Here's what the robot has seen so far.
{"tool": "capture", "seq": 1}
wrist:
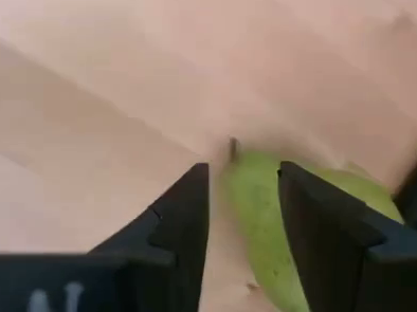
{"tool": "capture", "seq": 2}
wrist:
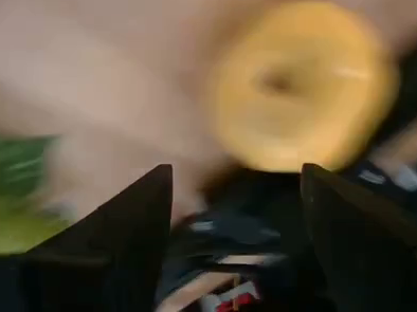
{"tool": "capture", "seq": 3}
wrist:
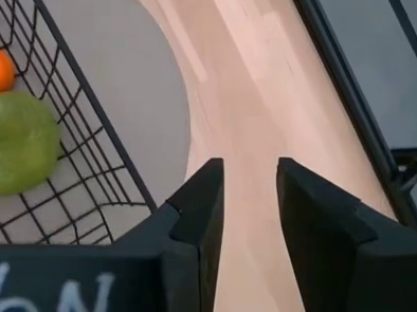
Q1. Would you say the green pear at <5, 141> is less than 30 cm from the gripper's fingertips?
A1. yep

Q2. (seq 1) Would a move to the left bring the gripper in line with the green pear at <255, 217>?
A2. nope

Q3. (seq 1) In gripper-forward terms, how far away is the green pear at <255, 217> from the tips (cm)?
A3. 5.5 cm

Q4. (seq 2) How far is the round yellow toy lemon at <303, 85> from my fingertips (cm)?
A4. 6.8 cm

